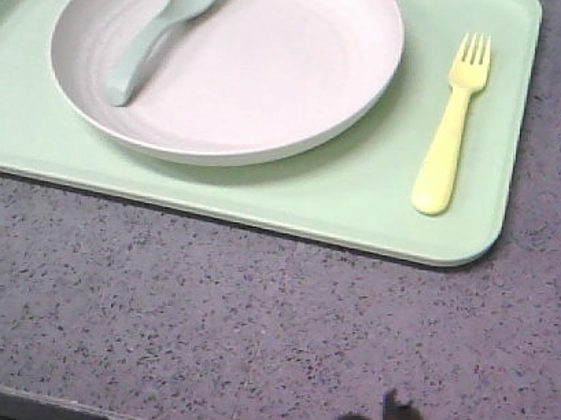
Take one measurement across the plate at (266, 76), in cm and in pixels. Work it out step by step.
Real span ≈ 21.1 cm
Edges: (51, 65), (397, 65)
Apparent span = 397 − 51 = 346 px
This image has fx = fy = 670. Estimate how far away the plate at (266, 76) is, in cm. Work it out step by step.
Depth = focal length × real span / apparent span = 670 × 21.1 / 346 = 40.9 cm
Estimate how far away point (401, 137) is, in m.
0.43
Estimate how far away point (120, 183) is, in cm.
39.9
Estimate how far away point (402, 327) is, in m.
0.35
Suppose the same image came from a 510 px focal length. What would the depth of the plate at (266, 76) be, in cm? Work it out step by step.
Depth = focal length × real span / apparent span = 510 × 21.1 / 346 = 31.1 cm
